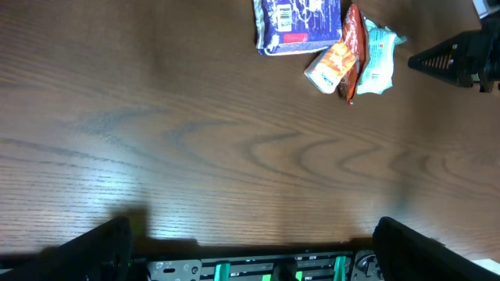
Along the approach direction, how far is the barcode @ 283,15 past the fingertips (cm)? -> 30.7 centimeters or so.
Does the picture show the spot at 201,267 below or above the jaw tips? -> In the picture, the spot at 201,267 is below the jaw tips.
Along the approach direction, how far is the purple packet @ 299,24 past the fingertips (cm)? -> 31.2 centimeters or so.
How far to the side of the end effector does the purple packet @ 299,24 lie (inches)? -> For the purple packet @ 299,24: 2.6 inches to the right.
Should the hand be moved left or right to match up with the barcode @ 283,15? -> That's right.
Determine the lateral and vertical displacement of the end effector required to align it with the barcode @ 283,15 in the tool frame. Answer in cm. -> To line the gripper up with the barcode @ 283,15 in its own frame, it should move 4.4 centimeters to the right and 7.5 centimeters up.
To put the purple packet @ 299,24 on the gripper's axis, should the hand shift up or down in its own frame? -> To aim directly at the purple packet @ 299,24, the end effector must shift, in its own frame, up.
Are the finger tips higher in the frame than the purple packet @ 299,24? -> No.
